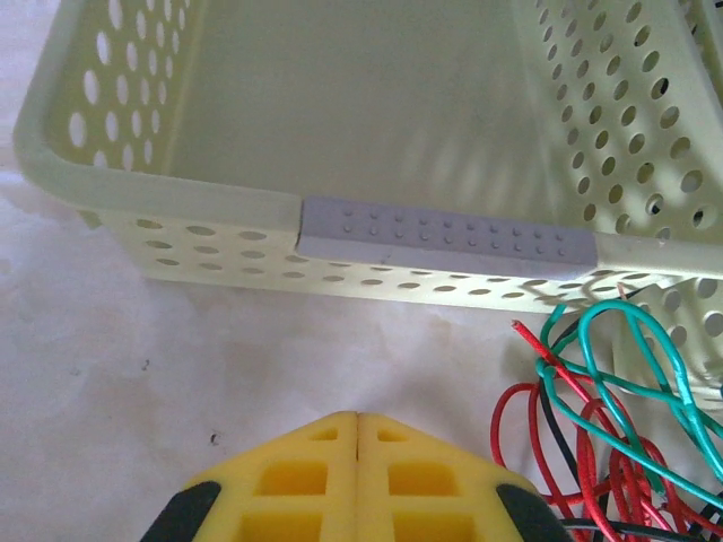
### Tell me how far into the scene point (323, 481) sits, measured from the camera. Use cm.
Point (323, 481) appears at a camera distance of 7.2 centimetres.

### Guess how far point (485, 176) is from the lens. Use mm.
The camera is separated from point (485, 176) by 225 millimetres.

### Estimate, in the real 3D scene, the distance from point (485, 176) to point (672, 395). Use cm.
In the real scene, point (485, 176) and point (672, 395) are separated by 12.7 centimetres, point to point.

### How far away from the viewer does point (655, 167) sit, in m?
Point (655, 167) sits 0.171 metres from the camera.

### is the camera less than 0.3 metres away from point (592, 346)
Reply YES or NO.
YES

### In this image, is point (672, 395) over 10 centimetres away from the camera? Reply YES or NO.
YES

